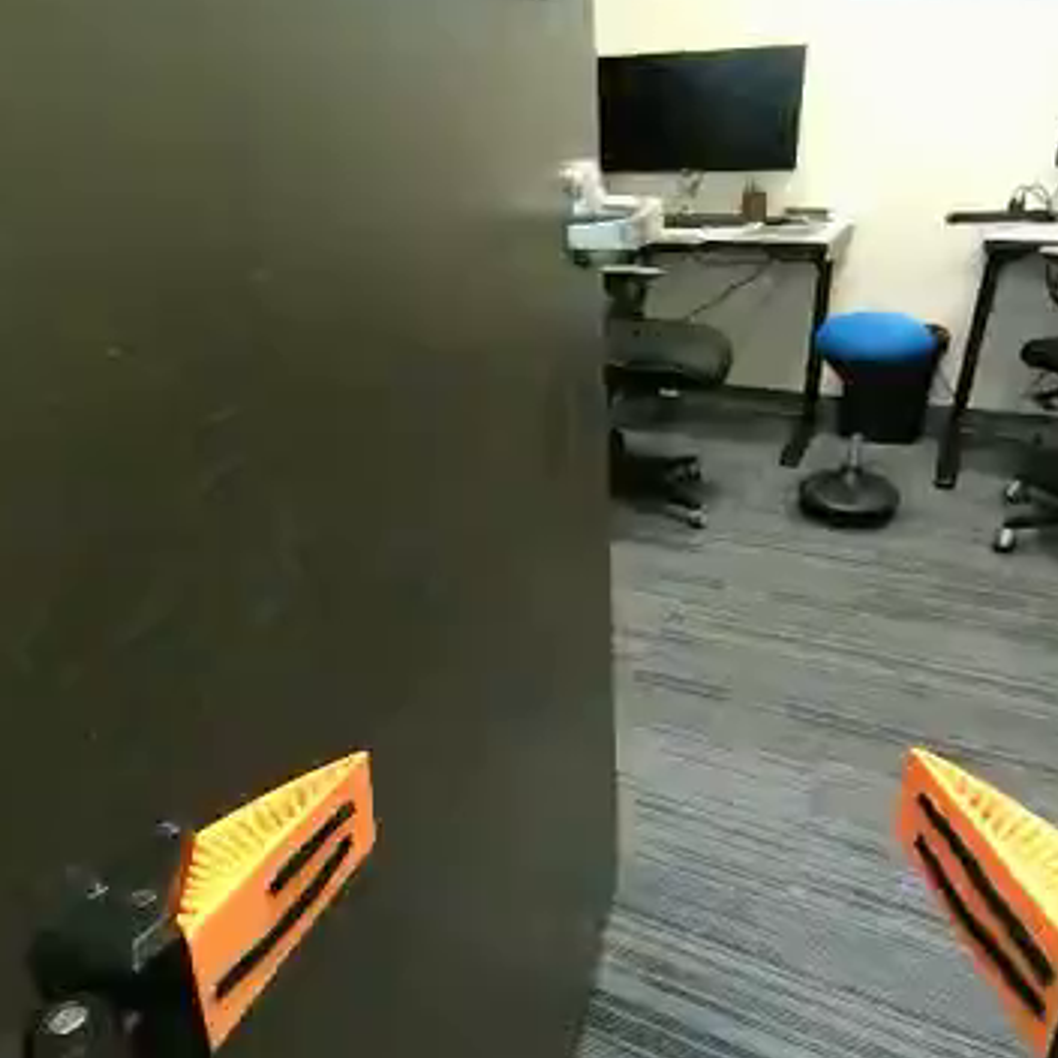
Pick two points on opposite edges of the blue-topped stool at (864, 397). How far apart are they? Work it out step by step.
Real span ≈ 60.1 cm
Edges: (829, 520), (889, 312)
Apparent span = √((889 - 829)² + (520 - 312)²) = 216 px
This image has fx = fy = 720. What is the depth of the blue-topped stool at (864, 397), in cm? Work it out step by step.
Distance from the camera = focal length × real span / apparent span = 720 × 60.1 / 216 = 200.3 cm
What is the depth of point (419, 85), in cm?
32.6
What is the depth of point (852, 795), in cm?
135.1
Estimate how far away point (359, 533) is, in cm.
31.4
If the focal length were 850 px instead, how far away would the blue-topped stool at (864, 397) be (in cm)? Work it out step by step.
Distance from the camera = focal length × real span / apparent span = 850 × 60.1 / 216 = 236.5 cm
